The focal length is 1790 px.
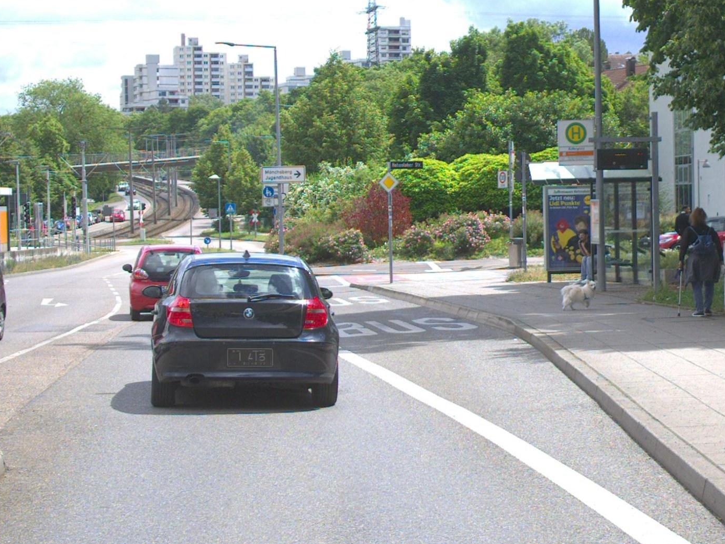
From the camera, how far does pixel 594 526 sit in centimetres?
962

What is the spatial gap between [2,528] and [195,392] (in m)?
6.27

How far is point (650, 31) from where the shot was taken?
38918 mm

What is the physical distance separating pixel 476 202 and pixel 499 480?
213 feet

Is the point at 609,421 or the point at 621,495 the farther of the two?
the point at 609,421

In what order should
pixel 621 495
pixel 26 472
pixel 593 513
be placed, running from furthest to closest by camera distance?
pixel 26 472, pixel 621 495, pixel 593 513

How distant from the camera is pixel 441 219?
7657 centimetres

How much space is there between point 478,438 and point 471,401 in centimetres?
332

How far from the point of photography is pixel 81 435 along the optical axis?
1444 centimetres

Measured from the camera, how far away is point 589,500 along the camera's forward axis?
10.5 m

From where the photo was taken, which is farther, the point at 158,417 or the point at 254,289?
the point at 254,289

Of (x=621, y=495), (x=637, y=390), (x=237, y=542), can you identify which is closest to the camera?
(x=237, y=542)

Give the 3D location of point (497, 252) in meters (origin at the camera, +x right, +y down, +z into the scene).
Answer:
(4.92, -0.70, 65.46)

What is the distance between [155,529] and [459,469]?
9.59 feet

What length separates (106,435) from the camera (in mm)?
14409

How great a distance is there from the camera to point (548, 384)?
1848 centimetres

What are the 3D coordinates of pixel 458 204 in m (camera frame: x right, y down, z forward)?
(4.08, -2.85, 75.91)

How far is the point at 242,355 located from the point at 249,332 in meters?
0.22

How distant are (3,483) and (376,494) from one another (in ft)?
7.49

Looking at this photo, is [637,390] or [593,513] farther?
[637,390]

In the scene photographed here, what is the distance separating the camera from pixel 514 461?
12.4 m

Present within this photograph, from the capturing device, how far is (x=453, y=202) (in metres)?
75.8

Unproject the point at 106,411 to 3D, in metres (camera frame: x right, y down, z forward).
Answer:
(-2.35, 1.27, 16.48)
